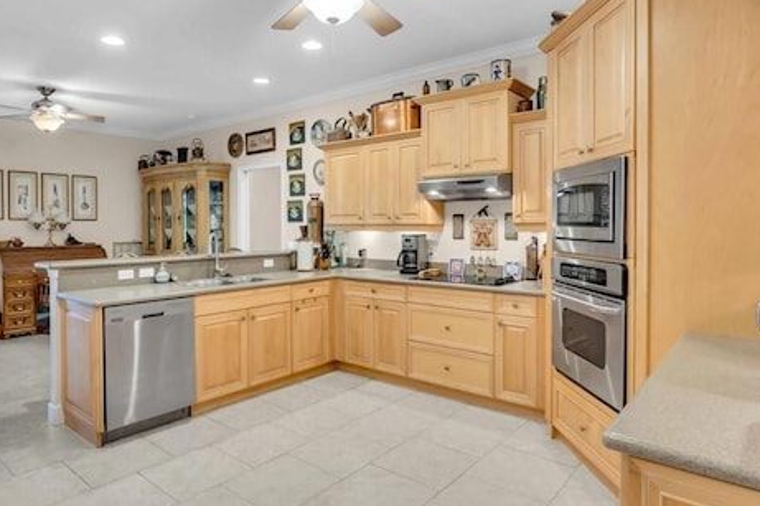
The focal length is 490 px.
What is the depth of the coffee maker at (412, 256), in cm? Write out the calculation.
Edges: (412, 233), (412, 274)
Physical size ≈ 38.4 cm
Apparent size = 274 - 233 = 41 px
Depth = focal length × physical size / apparent size = 490 × 38.4 / 41 = 458.9 cm
